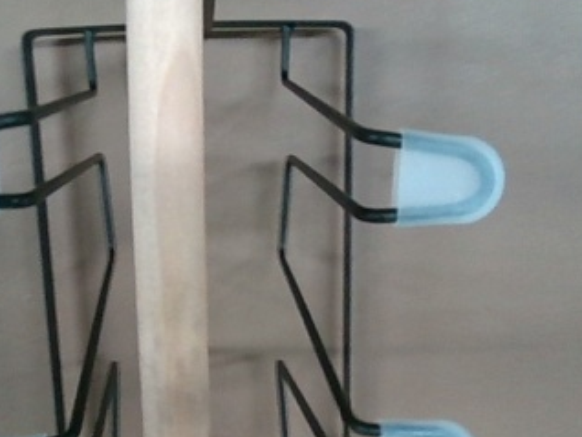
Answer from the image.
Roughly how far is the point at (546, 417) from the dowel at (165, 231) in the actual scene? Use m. 0.266 m
